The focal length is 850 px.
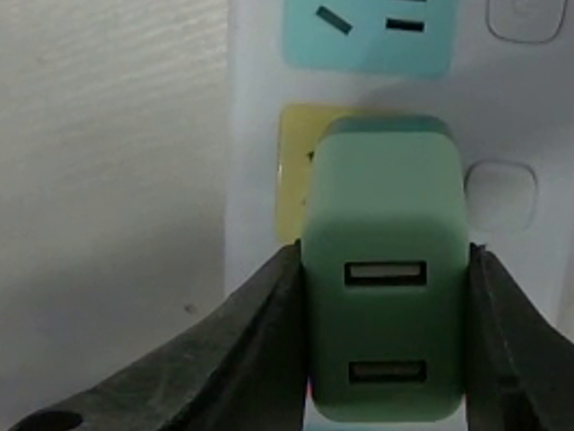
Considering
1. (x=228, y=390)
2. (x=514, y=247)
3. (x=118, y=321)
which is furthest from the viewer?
(x=118, y=321)

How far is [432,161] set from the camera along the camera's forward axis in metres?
0.144

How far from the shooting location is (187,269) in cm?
23.2

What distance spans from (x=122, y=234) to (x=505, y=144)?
107 millimetres

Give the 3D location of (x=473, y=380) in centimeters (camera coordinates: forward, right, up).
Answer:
(8.9, 2.0, -1.7)

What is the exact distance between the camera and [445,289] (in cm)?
13.6

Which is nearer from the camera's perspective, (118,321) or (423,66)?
(423,66)

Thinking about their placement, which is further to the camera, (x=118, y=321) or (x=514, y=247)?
(x=118, y=321)

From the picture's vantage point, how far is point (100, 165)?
0.222 meters

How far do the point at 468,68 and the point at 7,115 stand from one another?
0.384 ft

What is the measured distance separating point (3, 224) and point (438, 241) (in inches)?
5.45

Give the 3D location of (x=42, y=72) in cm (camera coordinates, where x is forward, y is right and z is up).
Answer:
(21.3, -5.8, 3.4)

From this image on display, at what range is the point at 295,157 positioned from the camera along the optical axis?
0.584 feet

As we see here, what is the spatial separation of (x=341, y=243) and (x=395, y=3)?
0.054 meters

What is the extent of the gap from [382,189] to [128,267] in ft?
0.368

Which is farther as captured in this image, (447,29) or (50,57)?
(50,57)

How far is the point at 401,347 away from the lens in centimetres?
10.0

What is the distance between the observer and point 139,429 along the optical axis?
0.250ft

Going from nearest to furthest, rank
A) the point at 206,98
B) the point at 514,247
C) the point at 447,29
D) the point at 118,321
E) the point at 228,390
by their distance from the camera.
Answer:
the point at 228,390 → the point at 447,29 → the point at 514,247 → the point at 206,98 → the point at 118,321

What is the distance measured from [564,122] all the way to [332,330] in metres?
0.085

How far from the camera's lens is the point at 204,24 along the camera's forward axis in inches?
7.92

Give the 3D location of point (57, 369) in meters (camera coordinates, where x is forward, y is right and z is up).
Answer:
(0.252, -0.063, -0.043)

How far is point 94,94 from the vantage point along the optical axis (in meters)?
0.213
